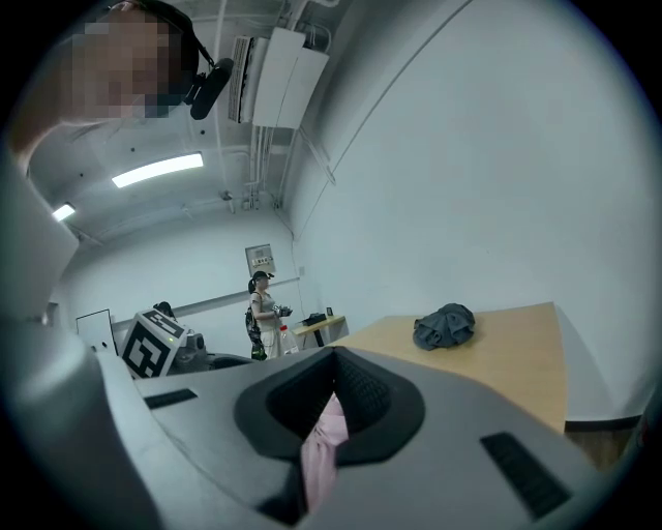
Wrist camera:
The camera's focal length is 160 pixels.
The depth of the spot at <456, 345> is 17.4 inches.
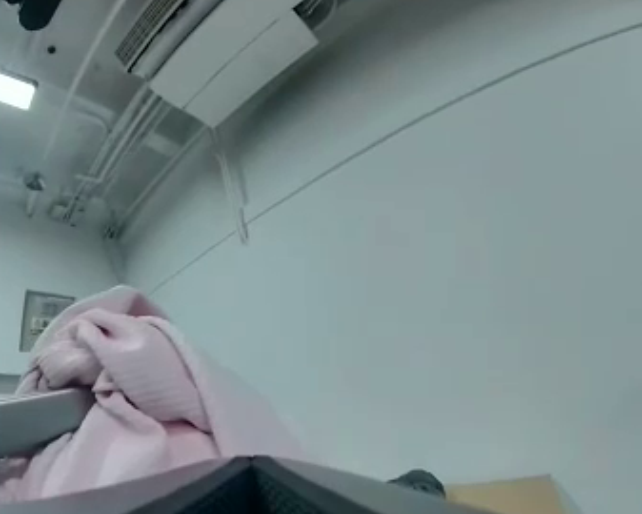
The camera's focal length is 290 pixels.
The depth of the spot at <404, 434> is 38.6 inches.
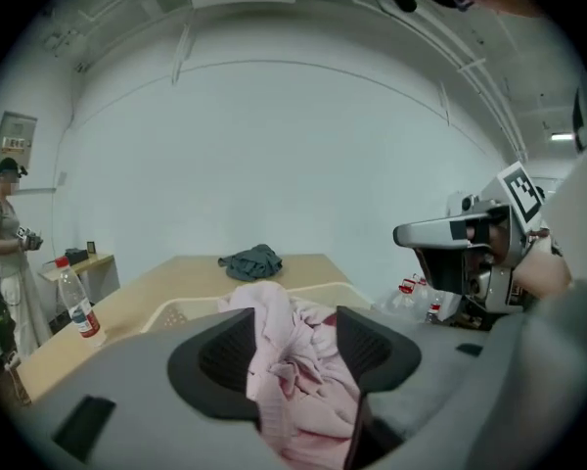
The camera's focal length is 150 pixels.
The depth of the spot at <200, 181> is 34.2 inches.
